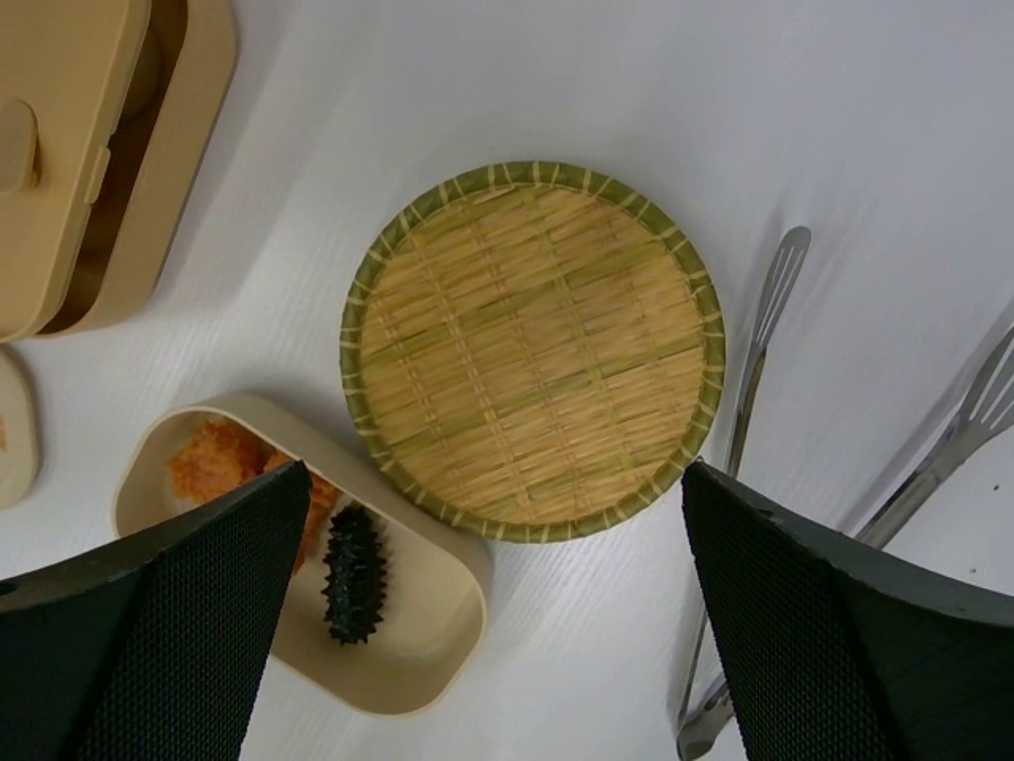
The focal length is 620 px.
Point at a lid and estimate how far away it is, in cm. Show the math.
Pixel: (19, 443)
Edge pixels: (19, 371), (19, 500)
Apparent size = 500 - 371 = 129 px
True size ≈ 7.3 cm
Distance = focal length · true size / apparent size = 620 · 7.3 / 129 = 35.1 cm
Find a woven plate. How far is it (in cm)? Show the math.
Pixel: (533, 340)
Edge pixels: (341, 351), (723, 351)
Apparent size = 723 - 341 = 382 px
True size ≈ 17.6 cm
Distance = focal length · true size / apparent size = 620 · 17.6 / 382 = 28.6 cm
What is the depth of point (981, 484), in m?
0.30
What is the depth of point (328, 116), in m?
0.29
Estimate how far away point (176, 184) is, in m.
0.29
